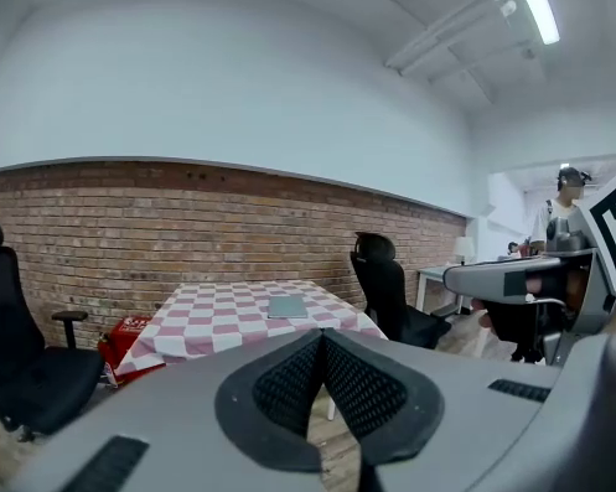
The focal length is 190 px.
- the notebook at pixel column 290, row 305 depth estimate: 79.6 cm
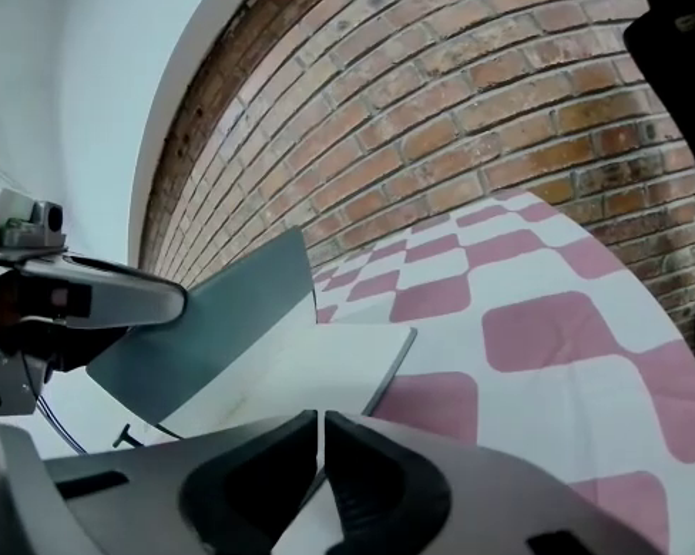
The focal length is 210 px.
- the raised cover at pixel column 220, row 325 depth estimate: 14.9 cm
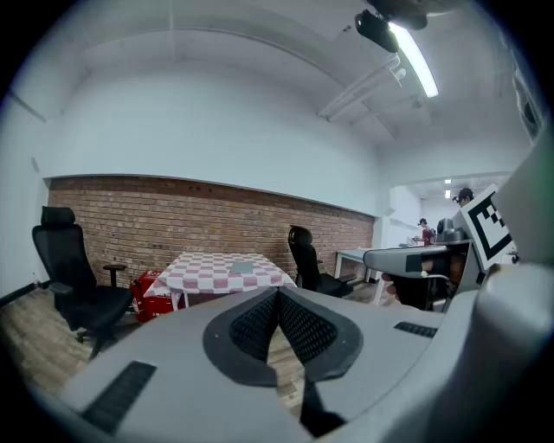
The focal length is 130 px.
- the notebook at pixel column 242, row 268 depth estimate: 89.1 cm
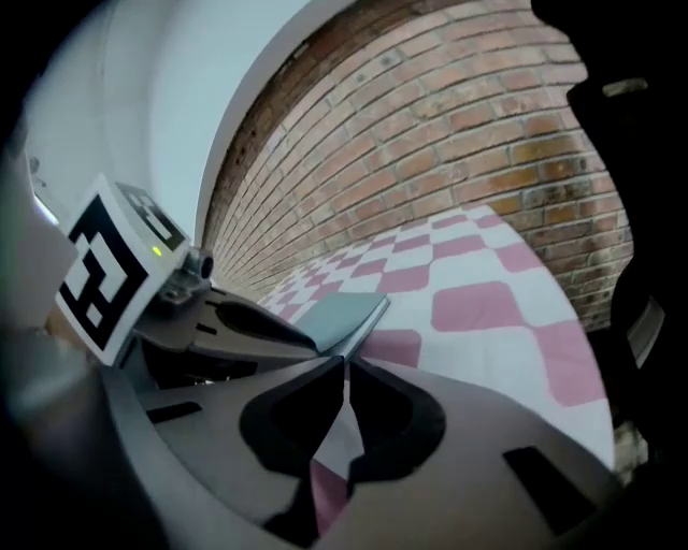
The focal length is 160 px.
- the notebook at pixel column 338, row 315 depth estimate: 23.5 cm
